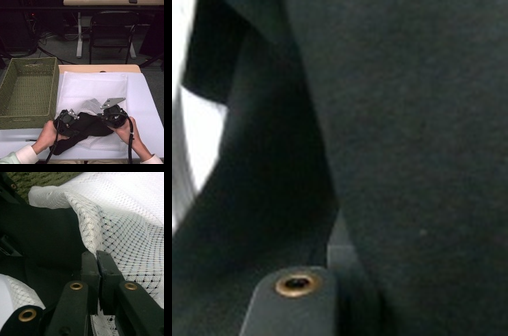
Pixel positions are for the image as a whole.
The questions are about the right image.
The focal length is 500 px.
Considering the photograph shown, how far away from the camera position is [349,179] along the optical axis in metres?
0.074

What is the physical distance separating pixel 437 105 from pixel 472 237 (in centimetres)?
1.8

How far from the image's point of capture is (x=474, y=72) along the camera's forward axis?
0.210ft

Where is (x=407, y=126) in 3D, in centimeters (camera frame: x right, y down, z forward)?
(0.9, -0.6, 6.8)

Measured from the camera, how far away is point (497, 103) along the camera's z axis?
0.063m

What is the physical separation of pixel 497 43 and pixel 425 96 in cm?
1.1

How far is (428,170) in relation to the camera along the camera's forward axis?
0.217ft

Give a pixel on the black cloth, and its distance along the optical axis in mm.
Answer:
(483, 105), 63 mm

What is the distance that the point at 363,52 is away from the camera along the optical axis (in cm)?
7.2

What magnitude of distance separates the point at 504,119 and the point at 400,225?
20 mm

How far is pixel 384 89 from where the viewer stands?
7.0cm

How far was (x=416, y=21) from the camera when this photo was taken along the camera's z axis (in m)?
0.068

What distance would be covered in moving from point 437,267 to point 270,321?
2.3 centimetres

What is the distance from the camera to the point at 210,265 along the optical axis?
120mm

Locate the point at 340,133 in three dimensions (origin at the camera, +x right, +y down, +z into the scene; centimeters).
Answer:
(0.0, -0.5, 7.5)
